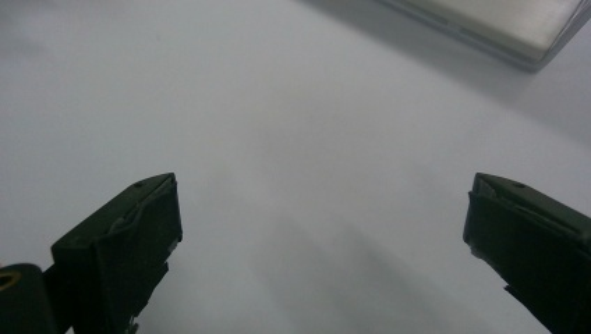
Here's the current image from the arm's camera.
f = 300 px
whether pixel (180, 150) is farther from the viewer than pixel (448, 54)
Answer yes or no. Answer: No.
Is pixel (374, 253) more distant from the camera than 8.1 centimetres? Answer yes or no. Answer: Yes.
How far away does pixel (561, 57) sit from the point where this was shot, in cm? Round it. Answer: Somewhere near 20 centimetres.
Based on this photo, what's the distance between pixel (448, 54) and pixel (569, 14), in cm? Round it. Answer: ~9 centimetres
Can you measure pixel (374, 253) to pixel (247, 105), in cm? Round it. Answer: It comes to 10 centimetres.
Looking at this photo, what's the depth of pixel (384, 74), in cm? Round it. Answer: Maybe 19 centimetres.
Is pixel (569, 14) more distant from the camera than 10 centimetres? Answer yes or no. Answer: Yes.
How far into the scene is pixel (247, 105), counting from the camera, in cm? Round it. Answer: The depth is 17 centimetres.
